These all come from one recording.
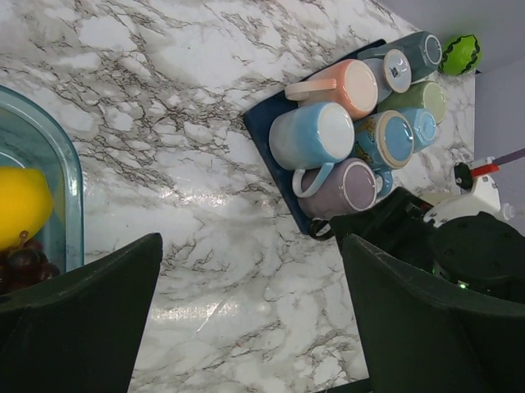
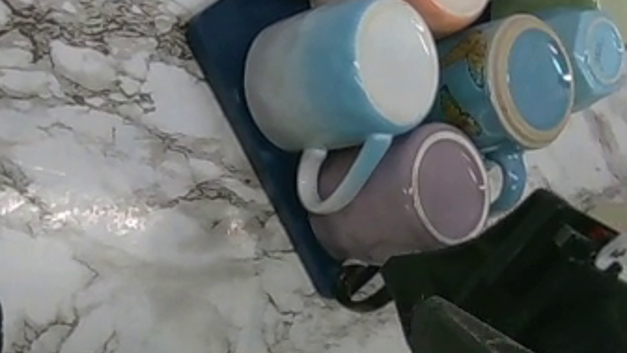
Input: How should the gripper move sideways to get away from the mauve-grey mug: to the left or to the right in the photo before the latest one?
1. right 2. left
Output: 2
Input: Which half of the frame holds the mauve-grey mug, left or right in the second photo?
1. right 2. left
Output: 1
